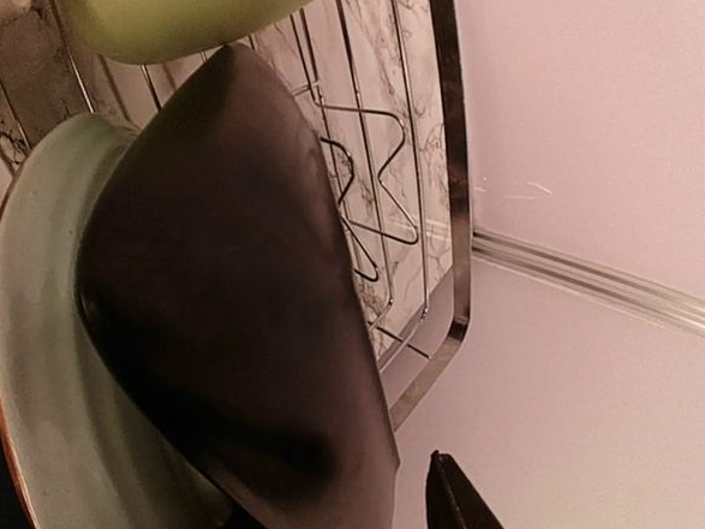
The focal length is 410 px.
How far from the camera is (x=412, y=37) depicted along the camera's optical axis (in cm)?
32.8

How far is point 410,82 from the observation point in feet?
1.13

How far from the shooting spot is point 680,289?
41.0 cm

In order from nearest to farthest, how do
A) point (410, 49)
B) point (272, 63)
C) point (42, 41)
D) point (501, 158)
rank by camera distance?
point (42, 41), point (272, 63), point (410, 49), point (501, 158)

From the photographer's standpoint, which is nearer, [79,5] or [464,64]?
[79,5]

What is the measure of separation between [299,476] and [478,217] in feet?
1.76

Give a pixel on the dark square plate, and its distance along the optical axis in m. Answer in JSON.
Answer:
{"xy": [227, 286], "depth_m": 0.066}

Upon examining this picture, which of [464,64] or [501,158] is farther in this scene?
[501,158]

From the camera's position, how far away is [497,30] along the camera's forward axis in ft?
1.20

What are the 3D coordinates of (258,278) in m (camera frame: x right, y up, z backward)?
(-0.017, -0.003, -0.074)

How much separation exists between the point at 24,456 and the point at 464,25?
0.47 metres

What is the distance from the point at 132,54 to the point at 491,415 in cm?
43.7

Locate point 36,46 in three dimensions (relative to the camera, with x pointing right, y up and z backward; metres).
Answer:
(-0.139, 0.097, -0.127)

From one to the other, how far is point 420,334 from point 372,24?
346 mm

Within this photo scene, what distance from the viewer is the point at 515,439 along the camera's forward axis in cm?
38.1

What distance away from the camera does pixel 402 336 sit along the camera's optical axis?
1.552ft

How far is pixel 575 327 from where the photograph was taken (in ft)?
1.51

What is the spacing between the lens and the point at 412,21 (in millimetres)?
319
